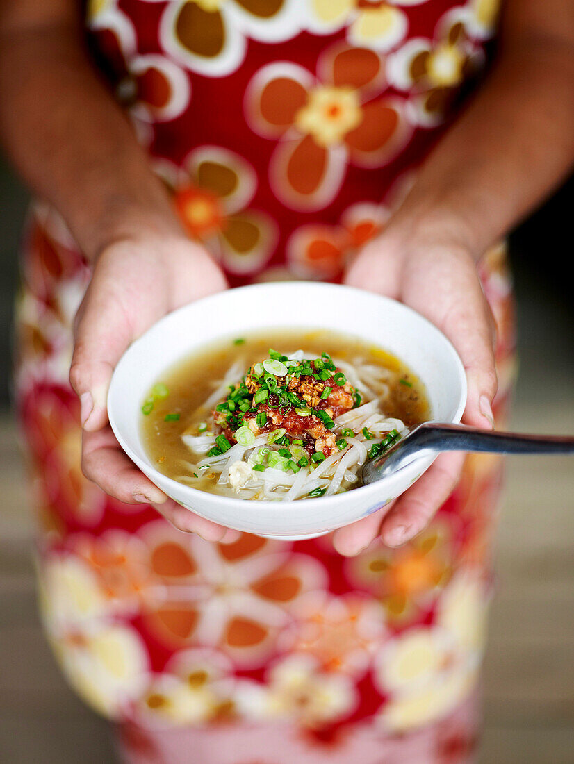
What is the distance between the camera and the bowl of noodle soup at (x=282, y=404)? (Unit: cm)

46.2

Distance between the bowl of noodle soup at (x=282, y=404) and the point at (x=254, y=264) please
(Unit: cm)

14.2

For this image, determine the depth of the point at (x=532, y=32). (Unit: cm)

55.7

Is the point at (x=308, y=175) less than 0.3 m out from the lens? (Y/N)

N.

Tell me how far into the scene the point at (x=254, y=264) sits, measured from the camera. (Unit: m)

0.582

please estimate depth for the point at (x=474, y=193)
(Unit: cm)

52.7

